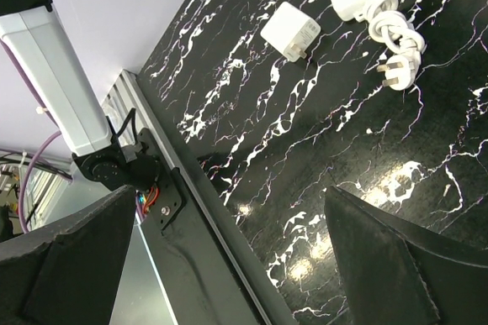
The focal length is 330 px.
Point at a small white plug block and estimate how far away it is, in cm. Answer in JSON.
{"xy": [290, 29], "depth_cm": 40.4}
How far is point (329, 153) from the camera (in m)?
0.367
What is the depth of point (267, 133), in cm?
43.1
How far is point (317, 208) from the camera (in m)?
0.360
